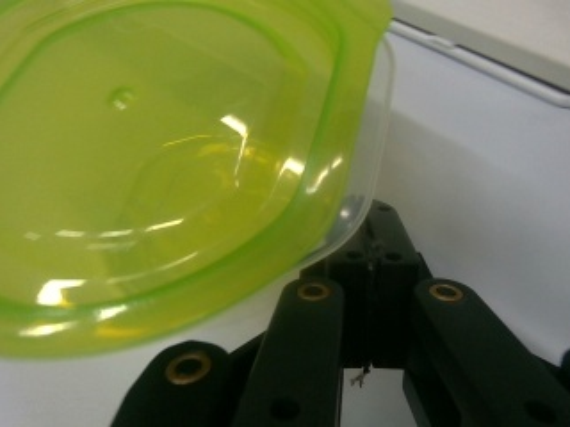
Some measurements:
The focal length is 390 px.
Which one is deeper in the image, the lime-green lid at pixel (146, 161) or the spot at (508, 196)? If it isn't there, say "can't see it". lime-green lid at pixel (146, 161)
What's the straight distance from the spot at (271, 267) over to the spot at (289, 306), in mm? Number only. 40
